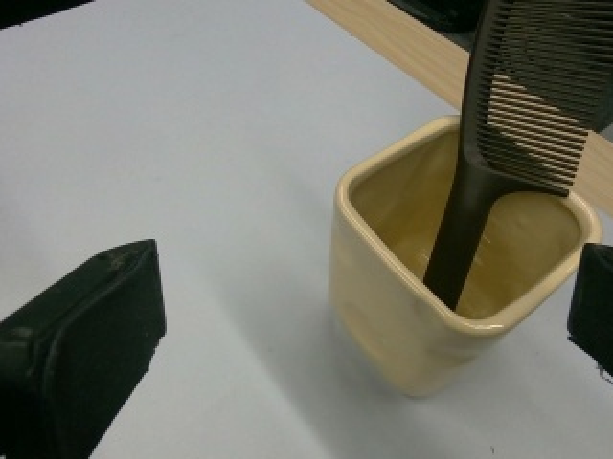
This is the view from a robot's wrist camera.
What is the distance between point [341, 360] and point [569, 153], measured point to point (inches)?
Somewhere around 6.0 in.

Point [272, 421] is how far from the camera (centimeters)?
It's about 21.7 cm away.

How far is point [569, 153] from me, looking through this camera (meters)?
0.155 m, roughly.

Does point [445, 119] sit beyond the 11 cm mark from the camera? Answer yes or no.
yes

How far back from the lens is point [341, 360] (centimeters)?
I'd say 23.3 cm.

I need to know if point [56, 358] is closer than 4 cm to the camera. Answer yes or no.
no

